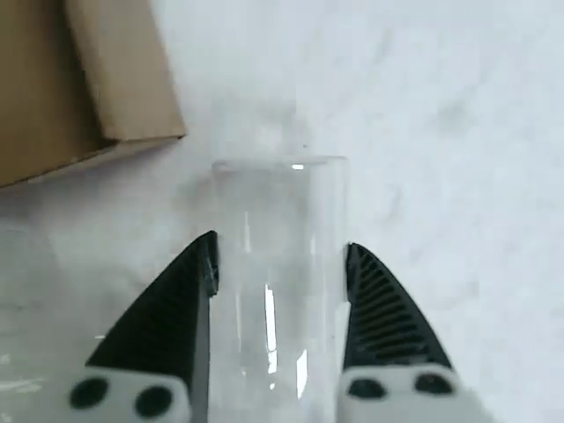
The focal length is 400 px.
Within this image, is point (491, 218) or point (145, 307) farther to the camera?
point (491, 218)

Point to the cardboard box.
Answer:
(123, 78)

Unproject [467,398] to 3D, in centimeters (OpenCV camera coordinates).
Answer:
(3.2, 3.4, 7.3)

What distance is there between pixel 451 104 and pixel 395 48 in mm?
27

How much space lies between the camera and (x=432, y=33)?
0.13 meters

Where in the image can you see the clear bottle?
(279,203)

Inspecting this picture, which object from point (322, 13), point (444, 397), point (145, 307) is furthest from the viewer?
point (322, 13)

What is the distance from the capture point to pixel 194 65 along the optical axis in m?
0.14

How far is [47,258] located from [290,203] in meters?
0.10

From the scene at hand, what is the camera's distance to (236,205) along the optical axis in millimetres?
144

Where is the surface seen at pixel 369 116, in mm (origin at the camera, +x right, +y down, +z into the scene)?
(27, -33, 138)

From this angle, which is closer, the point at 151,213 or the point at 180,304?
the point at 180,304

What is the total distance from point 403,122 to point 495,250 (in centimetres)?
5.9

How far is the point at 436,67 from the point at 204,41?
0.08 meters

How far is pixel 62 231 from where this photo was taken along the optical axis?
0.15m

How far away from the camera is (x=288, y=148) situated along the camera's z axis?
5.57 inches

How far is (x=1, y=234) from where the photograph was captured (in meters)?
0.15

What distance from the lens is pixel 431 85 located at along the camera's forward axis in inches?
5.30

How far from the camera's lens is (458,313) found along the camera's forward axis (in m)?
0.15
